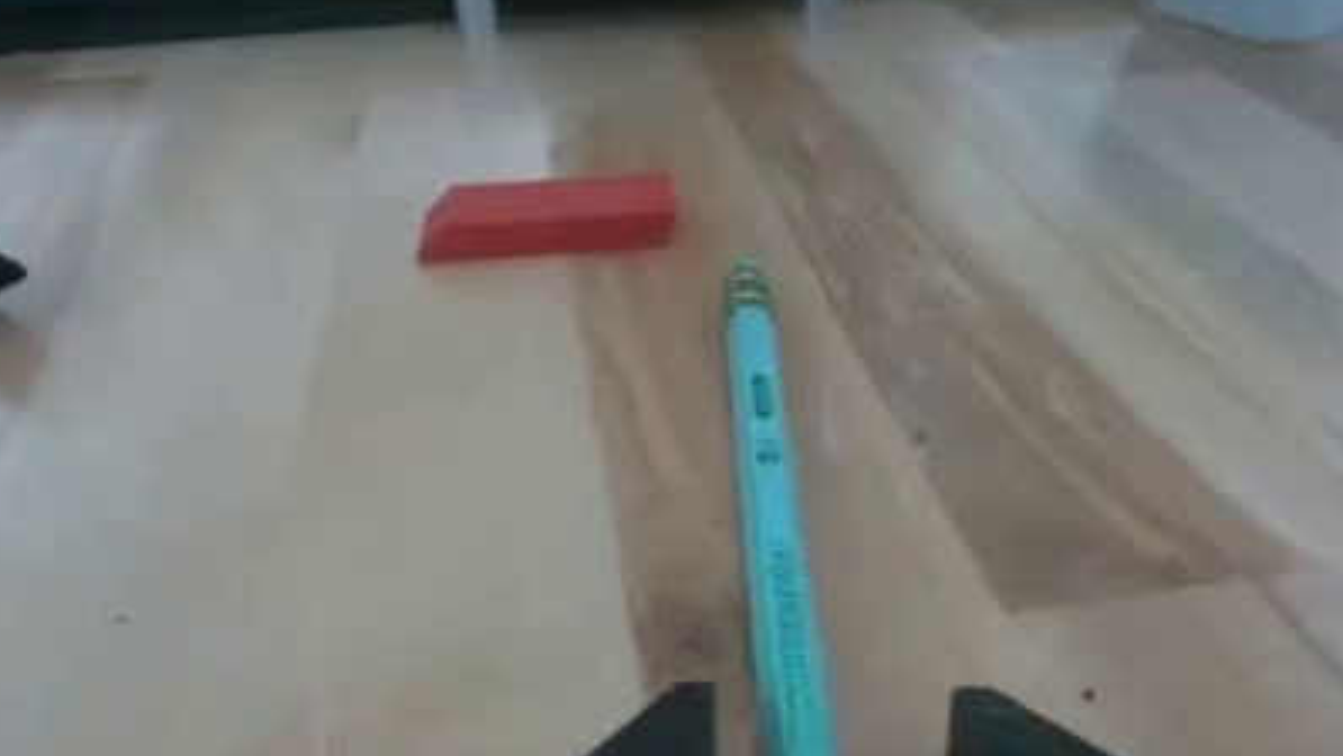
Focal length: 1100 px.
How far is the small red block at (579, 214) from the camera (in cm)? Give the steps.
Physical size ≈ 4.7 cm
Opposite edges: (428, 224), (677, 209)
Apparent size = √((677 − 428)² + (224 − 209)²) = 249 px
Depth = focal length × physical size / apparent size = 1100 × 4.7 / 249 = 20.8 cm
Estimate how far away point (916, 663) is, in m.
0.128
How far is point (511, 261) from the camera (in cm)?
20.9
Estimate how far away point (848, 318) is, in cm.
18.7
